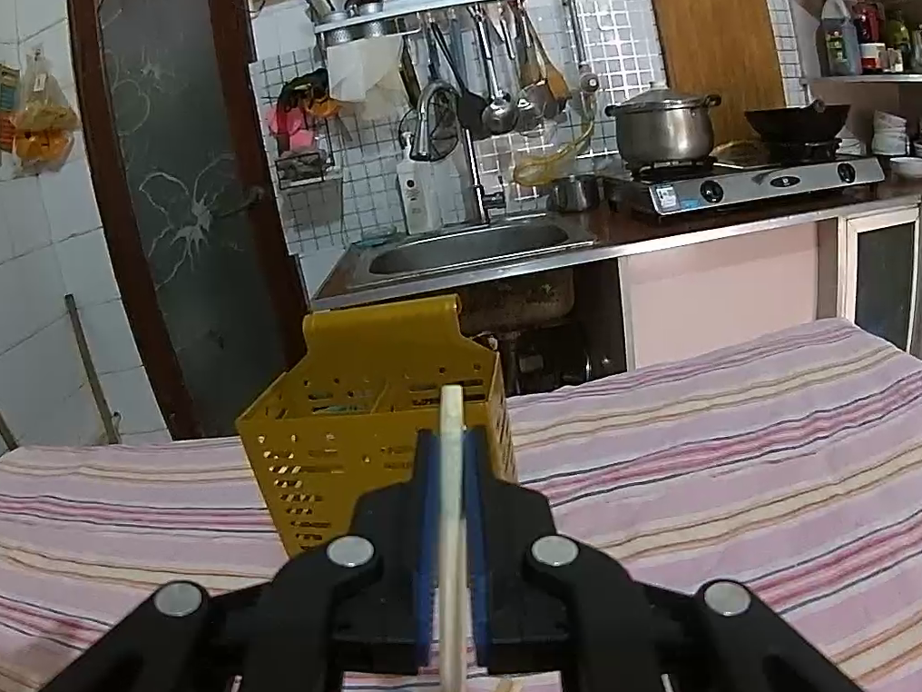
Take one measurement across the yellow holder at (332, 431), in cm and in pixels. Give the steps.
Real size ≈ 16.6 cm
Edges: (247, 453), (500, 368)
Apparent size = √((500 - 247)² + (453 - 368)²) = 267 px
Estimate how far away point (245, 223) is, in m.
1.638
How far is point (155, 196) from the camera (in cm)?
160.5
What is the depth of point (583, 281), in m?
1.230
